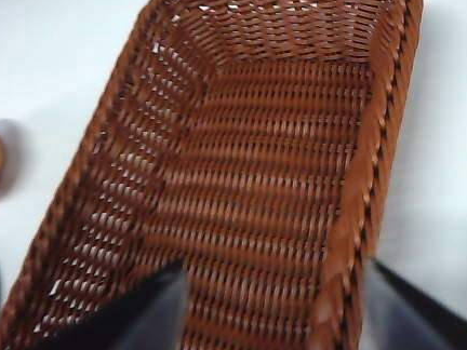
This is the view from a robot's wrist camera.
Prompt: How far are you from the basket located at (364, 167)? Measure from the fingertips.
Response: 107 millimetres

